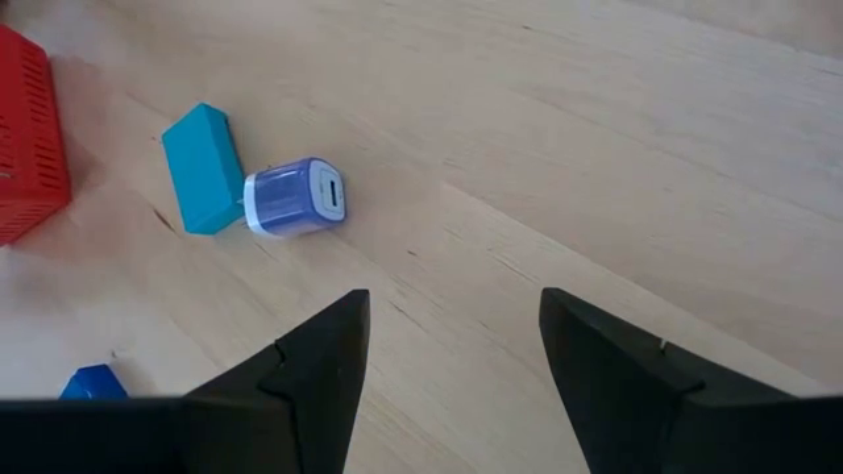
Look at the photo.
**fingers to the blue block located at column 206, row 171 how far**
17.3 centimetres.

